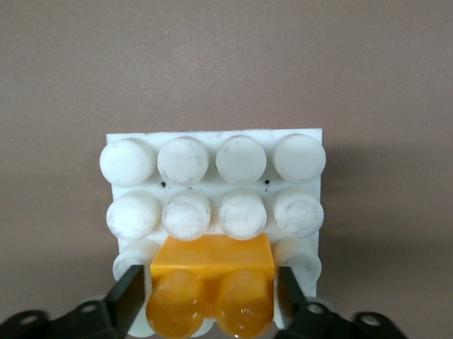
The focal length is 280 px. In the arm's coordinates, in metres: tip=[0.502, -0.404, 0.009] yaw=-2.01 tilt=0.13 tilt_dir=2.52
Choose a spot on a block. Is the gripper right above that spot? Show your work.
Block: pixel (213, 255)
Spot straight below the gripper: (211, 276)
Gap right in the image ≈ 0.003 m
Gap up in the image ≈ 0.022 m
Image right, in the arm's axes = (cos(yaw), sin(yaw)) = (cos(-2.01), sin(-2.01)) = (-0.425, -0.905)
Image up, in the arm's axes = (-sin(yaw), cos(yaw)) = (0.905, -0.425)
Move = gap right · image right + gap up · image up = 0.003 · (-0.425, -0.905) + 0.022 · (0.905, -0.425) = (0.019, -0.012) m
New position = tip + move = (0.502, -0.404) + (0.019, -0.012) = (0.521, -0.416) m
Length of the move = √(0.019² + (-0.012)²) = 0.022 m
Lined up (within 0.02 m)? 0.022 ≥ 0.02, so no
